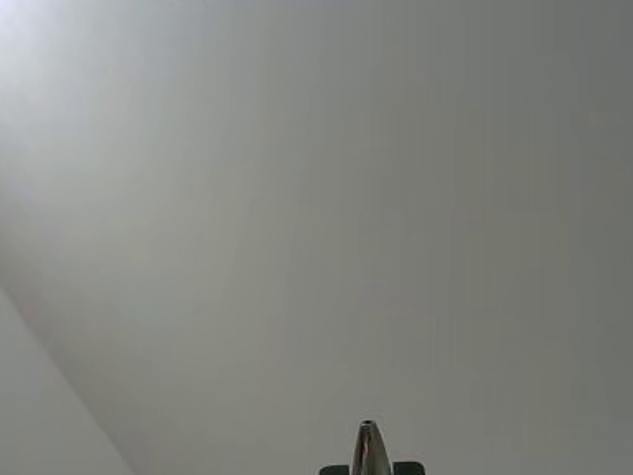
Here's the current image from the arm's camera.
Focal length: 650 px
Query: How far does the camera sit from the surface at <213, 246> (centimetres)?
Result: 55.3
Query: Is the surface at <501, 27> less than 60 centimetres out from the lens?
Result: Yes.
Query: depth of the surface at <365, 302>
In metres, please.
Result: 0.455
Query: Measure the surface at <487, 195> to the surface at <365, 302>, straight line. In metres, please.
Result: 0.133
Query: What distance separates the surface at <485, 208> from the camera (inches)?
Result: 14.3
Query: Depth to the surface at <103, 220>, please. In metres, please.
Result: 0.661
